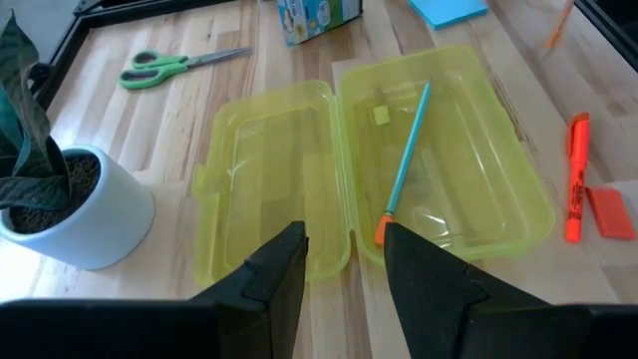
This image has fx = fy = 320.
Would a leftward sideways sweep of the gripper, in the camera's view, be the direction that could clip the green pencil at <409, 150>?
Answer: No.
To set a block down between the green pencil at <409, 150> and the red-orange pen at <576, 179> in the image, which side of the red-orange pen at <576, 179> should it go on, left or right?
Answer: Left.
